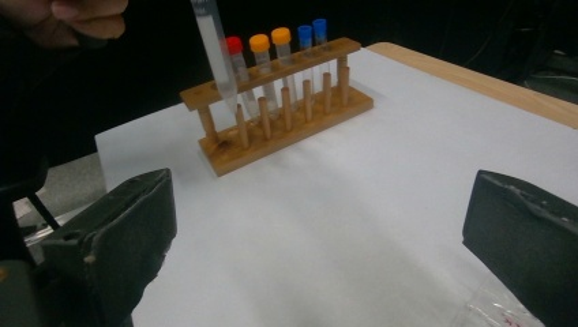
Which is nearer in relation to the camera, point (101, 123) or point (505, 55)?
point (101, 123)

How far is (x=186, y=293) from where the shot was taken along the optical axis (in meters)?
0.246

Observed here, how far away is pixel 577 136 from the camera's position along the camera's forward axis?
33.8 cm

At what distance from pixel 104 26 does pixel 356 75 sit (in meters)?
0.379

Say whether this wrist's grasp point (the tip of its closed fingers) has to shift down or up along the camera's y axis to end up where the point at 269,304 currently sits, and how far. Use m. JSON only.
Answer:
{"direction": "down", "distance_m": 0.105}

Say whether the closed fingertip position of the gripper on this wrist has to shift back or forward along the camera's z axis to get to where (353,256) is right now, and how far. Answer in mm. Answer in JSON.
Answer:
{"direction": "forward", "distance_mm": 144}

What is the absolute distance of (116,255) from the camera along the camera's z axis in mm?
60

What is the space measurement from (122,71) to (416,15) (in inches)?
50.61

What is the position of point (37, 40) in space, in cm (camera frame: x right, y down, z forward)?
(-21.2, -10.4, 24.9)

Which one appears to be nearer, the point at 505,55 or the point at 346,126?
the point at 346,126

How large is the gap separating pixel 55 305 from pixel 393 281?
23.4 centimetres

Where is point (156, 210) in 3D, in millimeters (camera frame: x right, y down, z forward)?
(-33, 12, 75)

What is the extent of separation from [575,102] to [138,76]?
1.942 meters

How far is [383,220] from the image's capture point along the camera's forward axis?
28.2 cm

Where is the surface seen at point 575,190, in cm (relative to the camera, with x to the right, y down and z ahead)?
(27.7, 2.6, 28.4)

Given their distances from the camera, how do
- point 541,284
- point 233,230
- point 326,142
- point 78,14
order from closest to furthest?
point 541,284 < point 78,14 < point 233,230 < point 326,142

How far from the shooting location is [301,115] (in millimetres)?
401

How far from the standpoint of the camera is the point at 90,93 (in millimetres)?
1064

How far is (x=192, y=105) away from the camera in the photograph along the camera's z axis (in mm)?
321

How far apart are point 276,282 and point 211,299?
5.3 cm

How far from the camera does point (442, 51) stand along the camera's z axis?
1416 mm

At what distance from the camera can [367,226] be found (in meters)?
0.278

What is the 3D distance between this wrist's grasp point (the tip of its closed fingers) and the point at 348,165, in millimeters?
238

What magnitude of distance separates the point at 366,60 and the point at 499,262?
531 millimetres

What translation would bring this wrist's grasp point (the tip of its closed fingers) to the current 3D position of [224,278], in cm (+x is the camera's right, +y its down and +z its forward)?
(-6.4, 9.2, 14.1)

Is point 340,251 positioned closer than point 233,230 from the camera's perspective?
Yes

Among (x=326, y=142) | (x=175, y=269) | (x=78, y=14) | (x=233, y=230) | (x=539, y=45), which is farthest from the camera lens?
(x=539, y=45)
